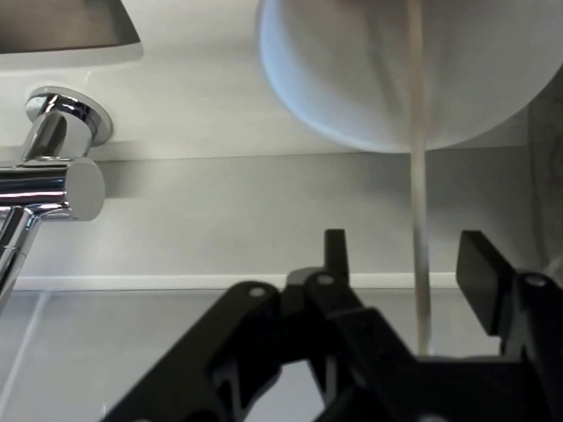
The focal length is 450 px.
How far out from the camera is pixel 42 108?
1.037 feet

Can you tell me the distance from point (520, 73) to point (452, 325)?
179 millimetres

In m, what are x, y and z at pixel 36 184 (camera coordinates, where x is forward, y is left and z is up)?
(0.275, 0.143, 0.015)

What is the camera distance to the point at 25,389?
0.981 ft

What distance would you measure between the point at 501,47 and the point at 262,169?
8.76 inches

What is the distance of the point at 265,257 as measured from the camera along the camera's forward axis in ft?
0.996

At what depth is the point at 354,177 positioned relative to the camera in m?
0.326

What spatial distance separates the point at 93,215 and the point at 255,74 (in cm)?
13.7

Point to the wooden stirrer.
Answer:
(420, 196)

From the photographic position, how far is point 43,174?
0.276 meters

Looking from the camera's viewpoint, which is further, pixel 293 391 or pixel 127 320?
pixel 127 320

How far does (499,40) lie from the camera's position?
0.139 meters

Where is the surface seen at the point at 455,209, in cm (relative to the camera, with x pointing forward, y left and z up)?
(29.8, -12.0, 0.1)

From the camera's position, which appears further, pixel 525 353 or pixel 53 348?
pixel 53 348

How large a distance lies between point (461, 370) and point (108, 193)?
1.041 feet

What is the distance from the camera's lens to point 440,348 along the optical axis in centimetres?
26.2

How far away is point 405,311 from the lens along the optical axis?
0.276 metres

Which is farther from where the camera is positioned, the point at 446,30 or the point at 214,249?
the point at 214,249
